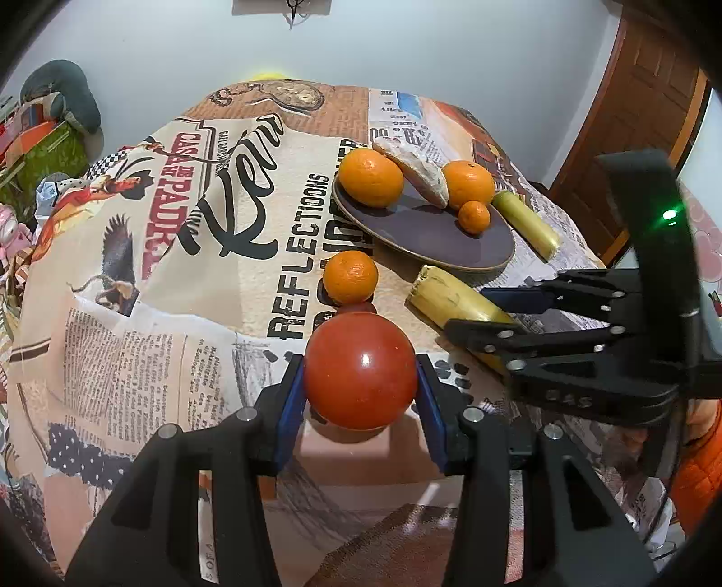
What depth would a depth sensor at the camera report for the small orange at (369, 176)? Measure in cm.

Maybe 22.6 centimetres.

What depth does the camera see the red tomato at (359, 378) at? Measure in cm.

Roughly 9.1 centimetres from the viewpoint.

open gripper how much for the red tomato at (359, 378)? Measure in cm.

Best guess: 4.2 centimetres.

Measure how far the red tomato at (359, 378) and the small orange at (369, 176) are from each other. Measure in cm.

Straight line: 18.6 centimetres.

